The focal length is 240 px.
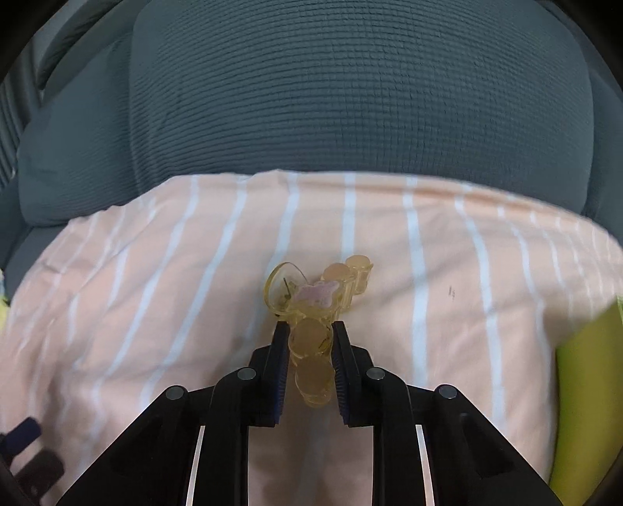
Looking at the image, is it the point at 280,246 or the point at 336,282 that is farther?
the point at 280,246

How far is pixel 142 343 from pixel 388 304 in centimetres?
18.5

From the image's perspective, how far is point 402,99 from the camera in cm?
15.0

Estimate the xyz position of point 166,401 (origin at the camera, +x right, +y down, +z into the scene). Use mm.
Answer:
(-48, 45, 60)

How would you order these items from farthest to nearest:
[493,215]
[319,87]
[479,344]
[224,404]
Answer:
[493,215], [319,87], [479,344], [224,404]

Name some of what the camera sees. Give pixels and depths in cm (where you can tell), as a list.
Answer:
- green box [588, 374]
- translucent amber hair clip [315, 294]: 12.7 cm
- pink striped cloth [156, 311]: 16.5 cm

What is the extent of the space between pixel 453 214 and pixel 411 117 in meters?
0.092

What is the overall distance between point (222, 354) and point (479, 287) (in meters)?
0.182

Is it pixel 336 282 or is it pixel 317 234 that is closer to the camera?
pixel 336 282

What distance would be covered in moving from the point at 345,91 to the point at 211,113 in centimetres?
12.8

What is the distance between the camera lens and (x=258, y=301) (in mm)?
167

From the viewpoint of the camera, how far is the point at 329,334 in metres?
0.111

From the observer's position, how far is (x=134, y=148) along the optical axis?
0.731 ft

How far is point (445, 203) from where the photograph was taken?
0.632 feet

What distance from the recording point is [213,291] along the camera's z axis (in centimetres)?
17.6

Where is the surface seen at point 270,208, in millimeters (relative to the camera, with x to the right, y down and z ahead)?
(-38, -55, 221)

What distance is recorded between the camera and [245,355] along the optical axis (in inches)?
5.38

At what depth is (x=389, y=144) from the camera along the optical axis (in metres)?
0.179
